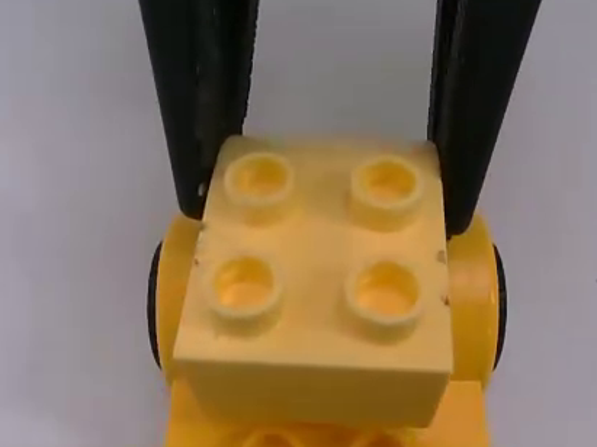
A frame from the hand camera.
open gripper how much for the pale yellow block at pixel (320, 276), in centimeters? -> About 3.2 centimeters.
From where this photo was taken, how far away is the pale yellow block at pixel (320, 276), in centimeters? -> About 7.0 centimeters.
